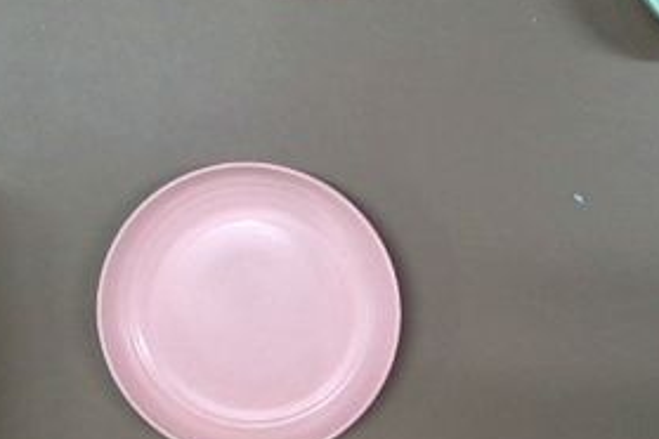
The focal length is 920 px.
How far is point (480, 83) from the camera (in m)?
0.595
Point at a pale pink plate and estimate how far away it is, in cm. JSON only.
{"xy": [249, 310], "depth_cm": 61.8}
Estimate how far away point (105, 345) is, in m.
0.609
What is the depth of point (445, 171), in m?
0.603
